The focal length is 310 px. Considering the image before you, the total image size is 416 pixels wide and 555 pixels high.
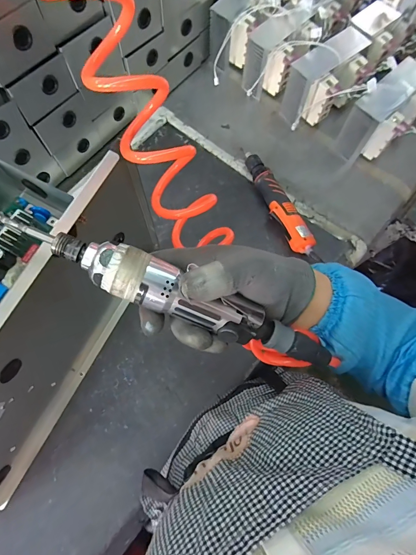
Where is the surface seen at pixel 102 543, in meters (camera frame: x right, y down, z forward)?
(-0.164, 0.416, 0.482)

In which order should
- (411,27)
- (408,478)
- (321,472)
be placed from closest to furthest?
(408,478)
(321,472)
(411,27)

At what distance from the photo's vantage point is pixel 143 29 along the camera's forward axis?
0.601 m

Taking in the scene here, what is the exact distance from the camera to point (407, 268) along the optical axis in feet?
3.214

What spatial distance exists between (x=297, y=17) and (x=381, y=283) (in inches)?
30.12

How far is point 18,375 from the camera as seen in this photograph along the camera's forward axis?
53.2cm

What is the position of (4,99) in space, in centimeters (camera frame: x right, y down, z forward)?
(-31.6, -27.5, 49.4)

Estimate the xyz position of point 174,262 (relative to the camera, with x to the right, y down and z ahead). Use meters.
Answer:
(-0.029, -0.013, 0.271)

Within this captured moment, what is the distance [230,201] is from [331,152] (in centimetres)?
28.7

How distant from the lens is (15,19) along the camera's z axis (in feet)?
1.447

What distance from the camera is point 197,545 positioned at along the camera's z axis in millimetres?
212

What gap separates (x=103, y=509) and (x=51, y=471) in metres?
0.106

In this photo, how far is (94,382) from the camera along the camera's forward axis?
0.557m

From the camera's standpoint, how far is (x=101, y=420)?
535mm

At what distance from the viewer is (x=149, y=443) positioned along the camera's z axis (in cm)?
52.5

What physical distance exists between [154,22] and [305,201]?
18.00 inches

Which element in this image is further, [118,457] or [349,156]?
[349,156]

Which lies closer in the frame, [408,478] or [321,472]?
[408,478]

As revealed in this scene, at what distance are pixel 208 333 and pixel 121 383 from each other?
1.169ft

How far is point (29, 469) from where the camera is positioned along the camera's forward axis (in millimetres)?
513

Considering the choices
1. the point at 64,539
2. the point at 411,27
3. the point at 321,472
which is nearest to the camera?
the point at 321,472

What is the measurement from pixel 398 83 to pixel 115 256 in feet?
2.558

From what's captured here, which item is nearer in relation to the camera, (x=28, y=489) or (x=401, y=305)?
(x=401, y=305)
